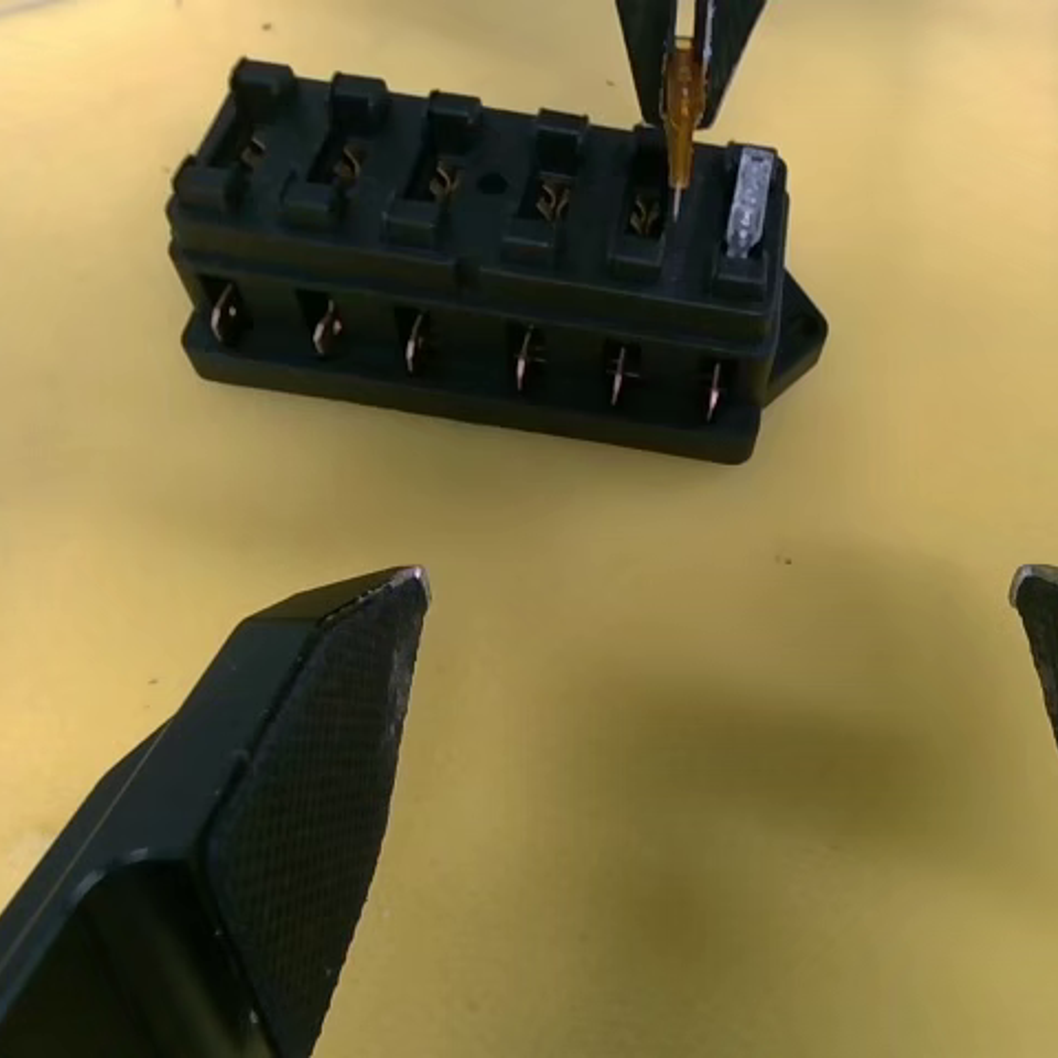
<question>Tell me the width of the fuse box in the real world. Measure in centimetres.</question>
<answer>4.8 centimeters</answer>
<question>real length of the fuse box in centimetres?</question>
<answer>10.0 centimeters</answer>
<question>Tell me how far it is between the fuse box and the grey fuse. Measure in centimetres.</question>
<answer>4.0 centimeters</answer>
